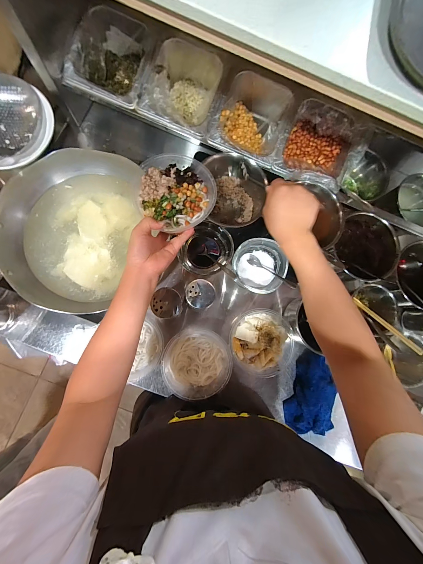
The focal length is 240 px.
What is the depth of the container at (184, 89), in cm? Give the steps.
Endpoints: (194, 43), (167, 129)
Actual size ≈ 20.5 cm
Size in the image = √((194 - 167)² + (129 - 43)²) = 90 px
Distance from the camera = focal length · actual size / size in the image = 240 · 20.5 / 90 = 54.7 cm
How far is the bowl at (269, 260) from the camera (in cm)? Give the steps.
Endpoints: (231, 265), (288, 265)
Actual size ≈ 12.2 cm
Size in the image = 288 - 231 = 57 px
Distance from the camera = focal length · actual size / size in the image = 240 · 12.2 / 57 = 51.4 cm
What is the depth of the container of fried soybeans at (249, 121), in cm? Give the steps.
Endpoints: (255, 72), (225, 151)
Actual size ≈ 19.4 cm
Size in the image = √((255 - 225)² + (151 - 72)²) = 85 px
Distance from the camera = focal length · actual size / size in the image = 240 · 19.4 / 85 = 54.8 cm
